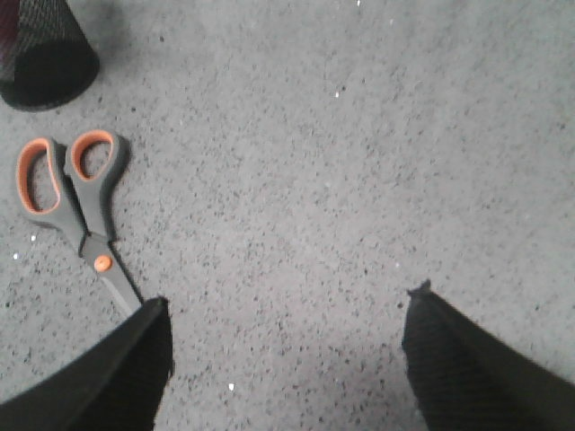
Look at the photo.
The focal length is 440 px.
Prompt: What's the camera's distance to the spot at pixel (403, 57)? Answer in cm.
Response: 36.1

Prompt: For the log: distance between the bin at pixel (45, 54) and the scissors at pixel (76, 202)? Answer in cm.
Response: 12.4

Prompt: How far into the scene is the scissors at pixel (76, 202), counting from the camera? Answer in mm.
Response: 299

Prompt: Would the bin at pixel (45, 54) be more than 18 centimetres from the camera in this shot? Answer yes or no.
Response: Yes

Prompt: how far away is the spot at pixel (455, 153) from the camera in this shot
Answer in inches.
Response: 12.0

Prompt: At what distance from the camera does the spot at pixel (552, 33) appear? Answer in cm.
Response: 36.2

